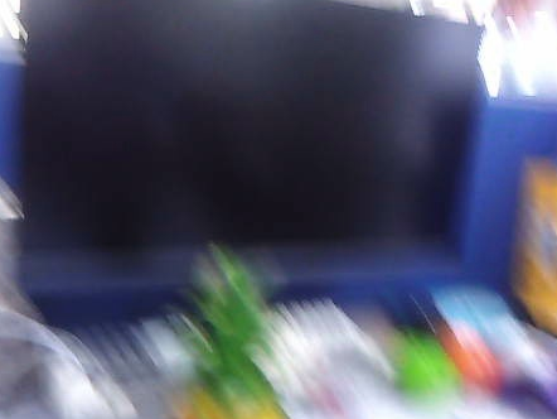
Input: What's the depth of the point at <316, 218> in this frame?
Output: around 73.5 centimetres
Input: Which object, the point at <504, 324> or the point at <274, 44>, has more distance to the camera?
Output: the point at <504, 324>
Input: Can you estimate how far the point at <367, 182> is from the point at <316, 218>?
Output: around 8.6 centimetres
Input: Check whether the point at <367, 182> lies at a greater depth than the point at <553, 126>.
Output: nope
